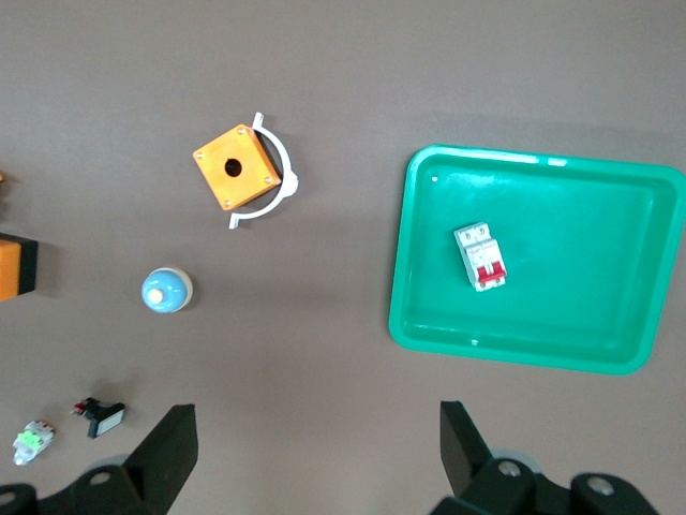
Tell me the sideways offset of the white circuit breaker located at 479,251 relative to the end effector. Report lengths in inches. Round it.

right 7

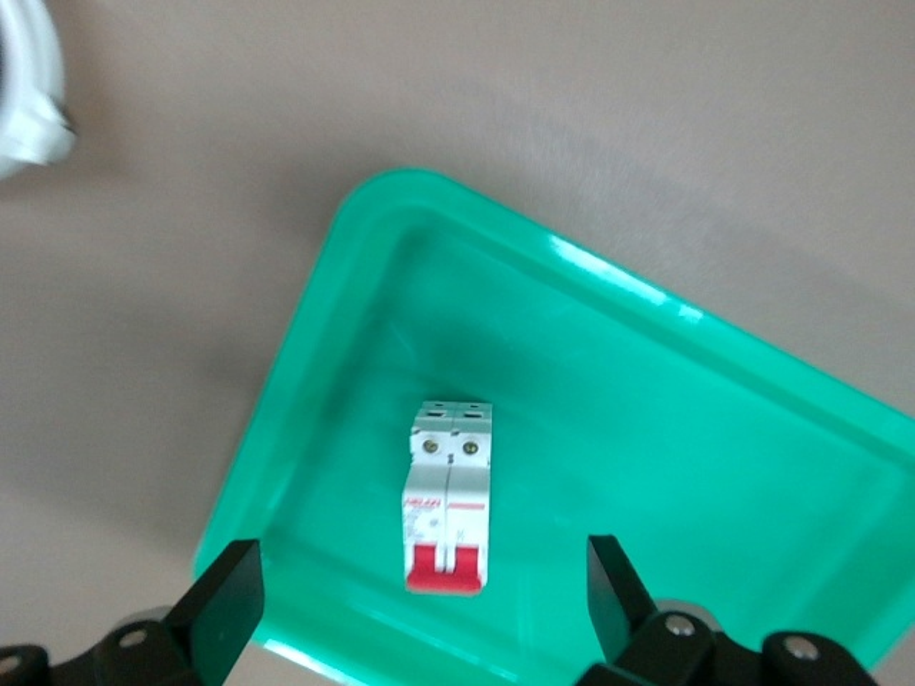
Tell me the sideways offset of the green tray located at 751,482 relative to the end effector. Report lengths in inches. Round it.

right 6

